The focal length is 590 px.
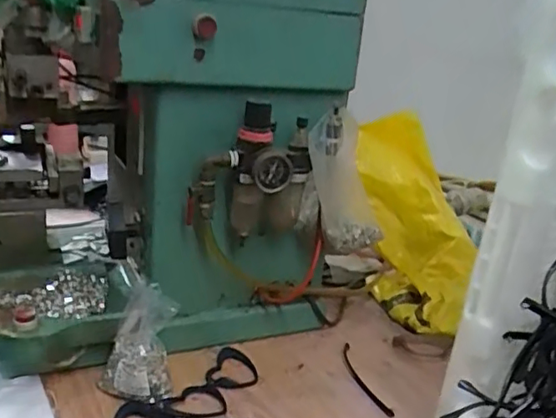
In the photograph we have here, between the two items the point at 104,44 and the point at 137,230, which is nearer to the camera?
the point at 104,44

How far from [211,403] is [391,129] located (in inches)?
17.92

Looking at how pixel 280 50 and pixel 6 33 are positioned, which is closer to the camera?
pixel 6 33

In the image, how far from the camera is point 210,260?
2.188 feet

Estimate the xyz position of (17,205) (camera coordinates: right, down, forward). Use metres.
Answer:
(-0.334, -0.005, 0.752)

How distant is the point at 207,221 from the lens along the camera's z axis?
0.63 meters

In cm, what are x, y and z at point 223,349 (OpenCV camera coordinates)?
(-6.5, 16.7, 70.2)

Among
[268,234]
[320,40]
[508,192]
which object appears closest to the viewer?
[508,192]

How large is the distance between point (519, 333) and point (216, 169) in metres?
0.32

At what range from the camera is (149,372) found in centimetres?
57.8

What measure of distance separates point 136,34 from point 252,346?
39.0cm

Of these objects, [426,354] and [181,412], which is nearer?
[181,412]

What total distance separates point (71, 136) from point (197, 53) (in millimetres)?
426

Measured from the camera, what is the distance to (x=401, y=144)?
845 millimetres

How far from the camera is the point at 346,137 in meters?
0.65

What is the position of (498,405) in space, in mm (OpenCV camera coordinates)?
(170, 151, 452)

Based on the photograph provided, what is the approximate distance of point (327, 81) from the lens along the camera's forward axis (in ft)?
2.79

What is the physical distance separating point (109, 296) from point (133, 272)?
0.04m

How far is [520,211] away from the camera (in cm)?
44.0

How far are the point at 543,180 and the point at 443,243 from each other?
0.41 metres

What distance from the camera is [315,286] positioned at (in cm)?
74.2

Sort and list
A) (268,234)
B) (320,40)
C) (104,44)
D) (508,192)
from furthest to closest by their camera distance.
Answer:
(320,40) > (268,234) > (104,44) > (508,192)

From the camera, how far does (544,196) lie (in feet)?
1.44
